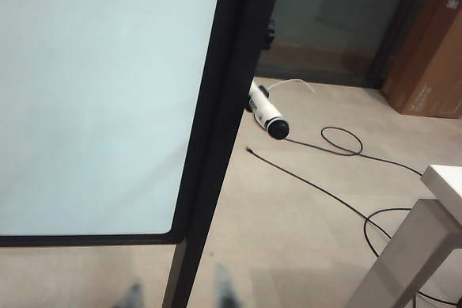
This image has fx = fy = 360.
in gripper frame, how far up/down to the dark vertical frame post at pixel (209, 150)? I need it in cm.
down: 7.9 centimetres
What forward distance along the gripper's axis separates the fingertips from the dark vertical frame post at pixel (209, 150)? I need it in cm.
19.6 centimetres
